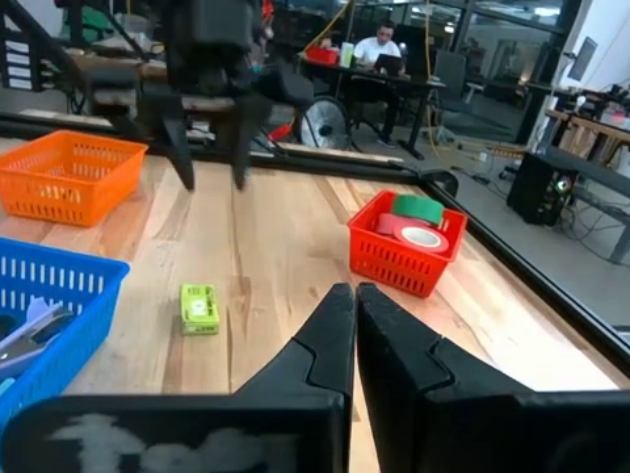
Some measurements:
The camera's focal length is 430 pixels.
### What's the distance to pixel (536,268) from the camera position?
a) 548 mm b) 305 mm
a)

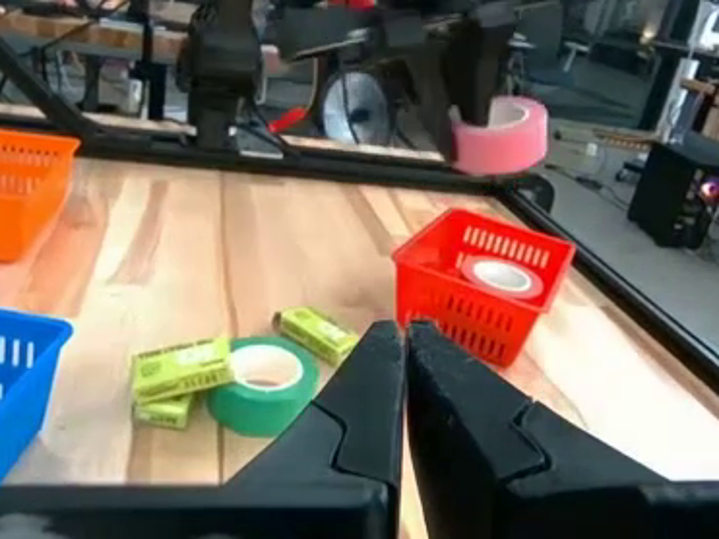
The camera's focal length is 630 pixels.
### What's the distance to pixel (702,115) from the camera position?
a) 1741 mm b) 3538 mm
b)

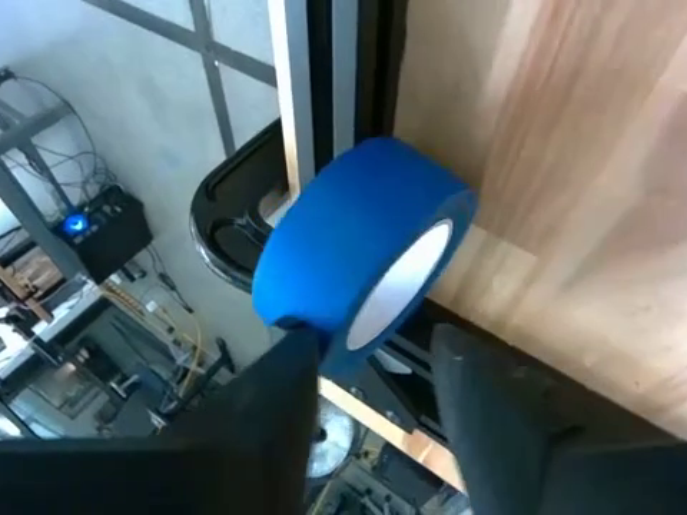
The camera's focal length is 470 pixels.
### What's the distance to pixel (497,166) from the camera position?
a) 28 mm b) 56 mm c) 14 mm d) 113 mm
d)

